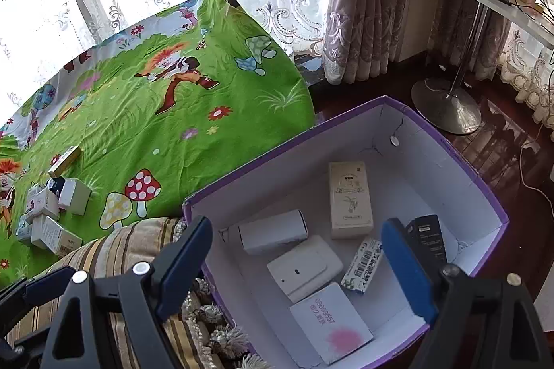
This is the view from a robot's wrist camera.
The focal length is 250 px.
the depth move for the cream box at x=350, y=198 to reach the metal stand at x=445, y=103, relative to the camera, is farther
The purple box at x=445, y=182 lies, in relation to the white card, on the right side of it in the image.
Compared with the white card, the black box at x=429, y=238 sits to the right in the photo.
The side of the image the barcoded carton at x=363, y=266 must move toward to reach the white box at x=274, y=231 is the left.
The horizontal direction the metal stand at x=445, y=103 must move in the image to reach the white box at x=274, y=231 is left.
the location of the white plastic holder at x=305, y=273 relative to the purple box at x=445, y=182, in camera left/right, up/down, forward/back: 19.6 cm to the left, 10.7 cm down and 1.7 cm back
